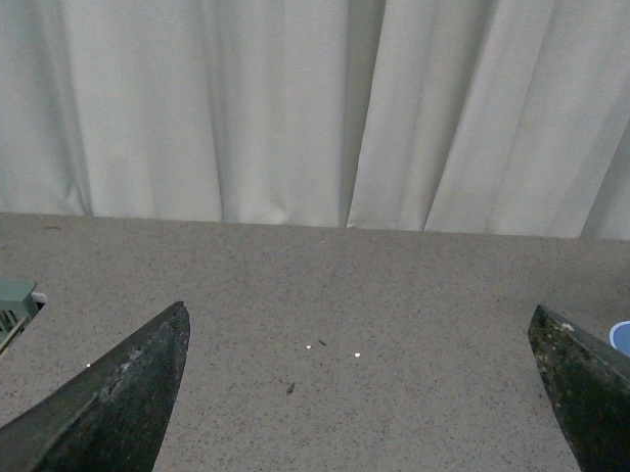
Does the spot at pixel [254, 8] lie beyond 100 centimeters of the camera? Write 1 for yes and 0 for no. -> 0
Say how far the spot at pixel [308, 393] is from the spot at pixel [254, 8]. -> It's about 45.4 centimeters.
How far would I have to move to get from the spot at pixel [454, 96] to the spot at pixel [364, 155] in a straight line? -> Approximately 14.7 centimeters.
